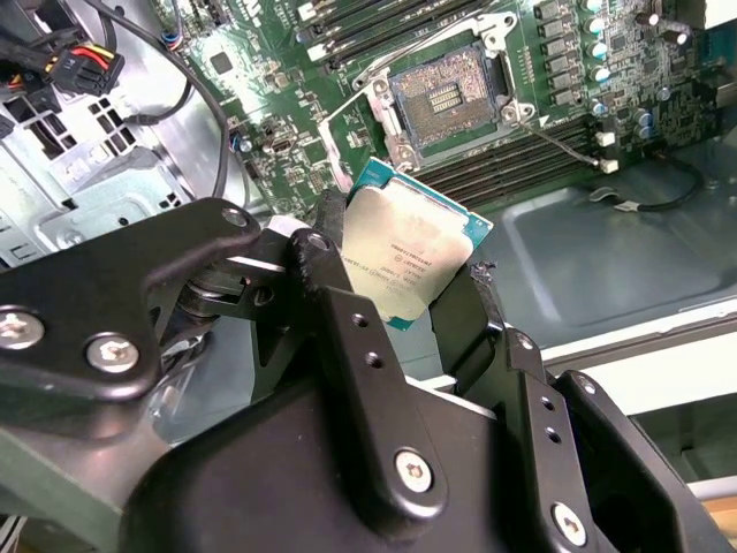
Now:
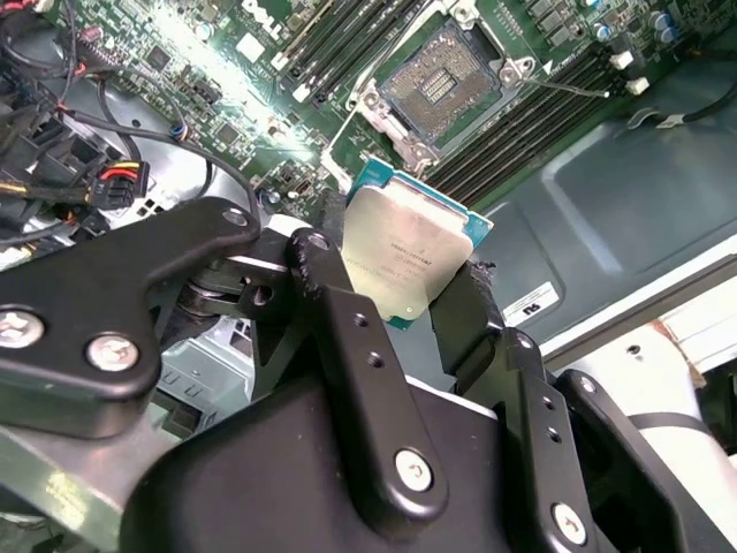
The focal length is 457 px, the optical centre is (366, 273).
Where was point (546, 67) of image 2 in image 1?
[542, 119]
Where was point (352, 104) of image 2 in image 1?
[359, 83]
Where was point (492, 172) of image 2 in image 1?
[462, 196]
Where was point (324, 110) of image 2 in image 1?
[330, 78]
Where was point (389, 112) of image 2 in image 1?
[391, 105]
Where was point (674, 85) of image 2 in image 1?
[635, 177]
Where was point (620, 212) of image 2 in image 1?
[567, 269]
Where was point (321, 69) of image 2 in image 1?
[343, 37]
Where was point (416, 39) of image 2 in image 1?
[441, 47]
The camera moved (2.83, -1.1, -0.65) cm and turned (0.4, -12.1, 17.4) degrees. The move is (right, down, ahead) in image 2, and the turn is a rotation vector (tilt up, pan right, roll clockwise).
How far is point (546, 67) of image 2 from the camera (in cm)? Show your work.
Match in image 1: (542, 119)
Lens distortion: small
Corrected for the turn = (542, 119) rotated by (-0.4, 12.1, -17.4) degrees = (600, 42)
Shift in x = 600 − 546 = 54 px
Pixels from centre = 600 − 366 = 234 px
Depth = (focal length × move right − pixels from centre × move ahead) / shift = (457 × 2.83 − 234 × (-0.65)) / 54 = (1293.31 − (-152.1)) / 54 = 1445.41 / 54 = 26.8 cm
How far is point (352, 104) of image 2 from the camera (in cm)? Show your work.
Match in image 1: (359, 83)
Lens distortion: small
Corrected for the turn = (359, 83) rotated by (-0.4, 12.1, -17.4) degrees = (398, 82)
Shift in x = 398 − 352 = 46 px
Pixels from centre = 398 − 366 = 32 px
Depth = (focal length × move right − pixels from centre × move ahead) / shift = (457 × 2.83 − 32 × (-0.65)) / 46 = (1293.31 − (-20.8)) / 46 = 1314.11 / 46 = 28.6 cm
